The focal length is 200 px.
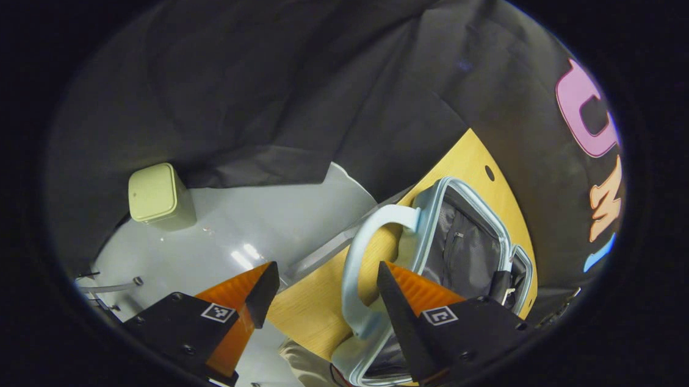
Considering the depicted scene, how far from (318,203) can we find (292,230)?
0.236 meters

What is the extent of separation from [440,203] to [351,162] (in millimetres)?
961

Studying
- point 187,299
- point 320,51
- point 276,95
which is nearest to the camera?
point 187,299

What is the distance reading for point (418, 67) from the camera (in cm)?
51.8

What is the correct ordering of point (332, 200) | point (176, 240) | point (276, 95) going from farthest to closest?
point (332, 200), point (176, 240), point (276, 95)

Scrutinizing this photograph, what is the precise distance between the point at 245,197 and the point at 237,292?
3.280 feet

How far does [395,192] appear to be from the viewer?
3.631 ft

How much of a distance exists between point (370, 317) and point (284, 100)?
0.646 m

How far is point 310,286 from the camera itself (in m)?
0.168

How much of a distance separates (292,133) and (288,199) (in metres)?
0.478

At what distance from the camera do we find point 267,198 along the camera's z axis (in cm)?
101.6

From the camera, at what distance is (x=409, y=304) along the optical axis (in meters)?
0.083

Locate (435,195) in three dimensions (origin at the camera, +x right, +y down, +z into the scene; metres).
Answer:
(0.107, 0.003, 0.213)

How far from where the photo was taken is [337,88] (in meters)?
0.575

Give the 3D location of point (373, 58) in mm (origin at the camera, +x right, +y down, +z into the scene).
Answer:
(102, -494, 486)

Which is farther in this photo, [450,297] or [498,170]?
[498,170]

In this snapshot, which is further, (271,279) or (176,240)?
(176,240)

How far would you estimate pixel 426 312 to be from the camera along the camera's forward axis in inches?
2.64

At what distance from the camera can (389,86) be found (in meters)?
0.631

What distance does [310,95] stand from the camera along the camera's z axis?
0.571m

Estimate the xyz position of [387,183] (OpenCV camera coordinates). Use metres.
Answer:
(0.245, -0.062, 1.097)

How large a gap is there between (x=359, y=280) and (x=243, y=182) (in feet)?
2.963

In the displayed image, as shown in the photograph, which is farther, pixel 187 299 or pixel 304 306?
pixel 304 306
